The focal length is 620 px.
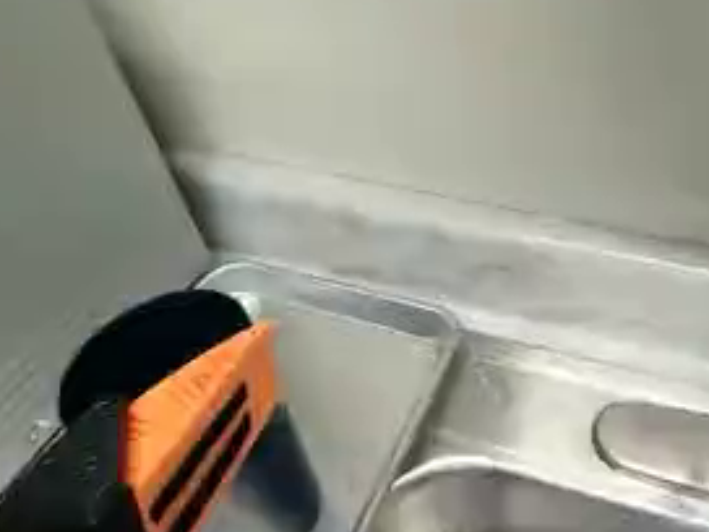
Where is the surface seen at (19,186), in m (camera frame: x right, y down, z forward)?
(-0.194, -0.050, 0.432)

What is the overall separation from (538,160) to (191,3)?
0.914 feet

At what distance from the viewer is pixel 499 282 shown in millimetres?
498

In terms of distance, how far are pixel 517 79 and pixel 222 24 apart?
22.7 centimetres

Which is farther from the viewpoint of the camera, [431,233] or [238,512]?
[431,233]

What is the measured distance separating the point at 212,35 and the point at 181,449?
16.25 inches

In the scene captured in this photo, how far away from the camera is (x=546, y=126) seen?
0.405m

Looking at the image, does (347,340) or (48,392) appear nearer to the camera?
(48,392)

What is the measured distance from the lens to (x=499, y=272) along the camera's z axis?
49.1 cm

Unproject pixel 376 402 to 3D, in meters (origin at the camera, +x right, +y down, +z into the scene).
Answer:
(0.020, 0.102, 0.494)

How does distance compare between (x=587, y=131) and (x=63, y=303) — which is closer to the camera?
(x=587, y=131)

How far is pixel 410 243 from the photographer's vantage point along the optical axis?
0.518 metres

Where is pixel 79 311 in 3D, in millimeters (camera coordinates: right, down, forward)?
(-182, 28, 498)

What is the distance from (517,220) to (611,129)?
11.2cm

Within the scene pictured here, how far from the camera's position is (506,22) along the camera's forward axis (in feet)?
1.199

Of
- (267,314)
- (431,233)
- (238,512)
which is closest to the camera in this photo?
(238,512)

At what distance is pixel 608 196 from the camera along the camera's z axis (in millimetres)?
422

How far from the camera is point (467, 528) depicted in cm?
49.3

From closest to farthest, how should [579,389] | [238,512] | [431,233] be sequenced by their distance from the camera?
[238,512], [579,389], [431,233]

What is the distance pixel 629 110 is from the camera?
1.201ft

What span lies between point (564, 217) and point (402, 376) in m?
0.175

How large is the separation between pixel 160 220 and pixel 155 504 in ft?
1.358

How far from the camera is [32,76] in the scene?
1.371ft
